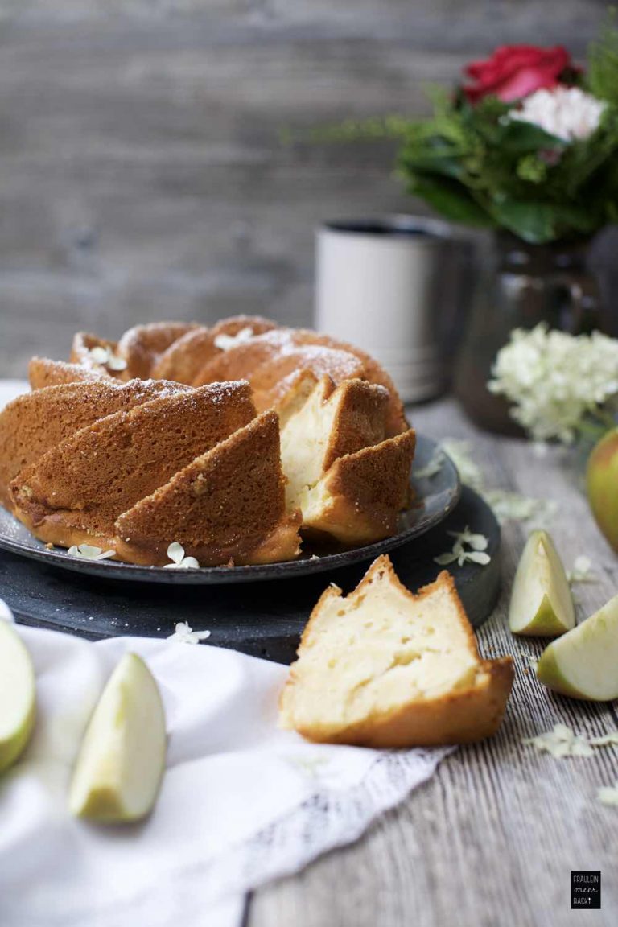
Please estimate how far the green apple wedge near (122, 748) lies from the bundt cake near (232, 360).
27.1cm.
Looking at this photo, what's the depth of the white ceramic mug?
100.6cm.
Estimate the camera's range to the green apple wedge near (122, 748).
50.4cm.
